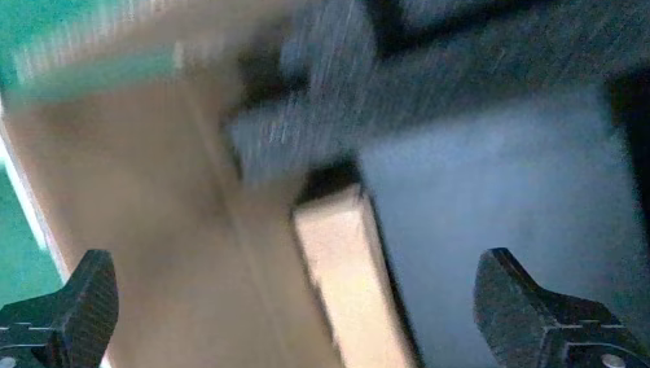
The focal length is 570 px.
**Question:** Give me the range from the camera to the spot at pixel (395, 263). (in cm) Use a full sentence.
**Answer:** Along the camera's viewing axis, the spot at pixel (395, 263) is 43.9 centimetres out.

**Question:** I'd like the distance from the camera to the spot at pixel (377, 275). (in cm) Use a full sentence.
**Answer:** The estimated depth of the spot at pixel (377, 275) from the camera is 42.0 centimetres.

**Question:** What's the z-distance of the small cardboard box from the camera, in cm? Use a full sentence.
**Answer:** The distance from the camera to the small cardboard box is 42.7 centimetres.

